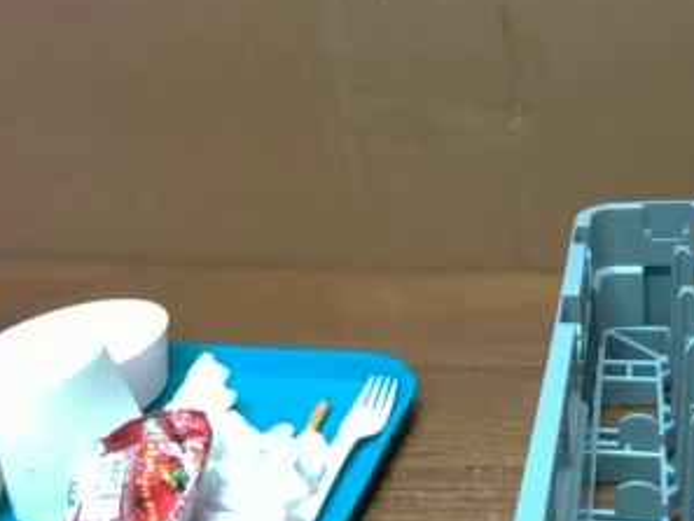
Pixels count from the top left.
Of the point at (524, 209) and the point at (59, 61), the camera is closer to the point at (524, 209).
Relative to the camera, the point at (648, 454) sits at a depth of 35.5 centimeters.
The actual distance between the point at (323, 311) and the point at (8, 489) is close to 26.2 centimeters.
The distance between the lens and the point at (24, 346) is 43.3 centimeters.
The point at (323, 311) is at a depth of 62.2 centimeters.
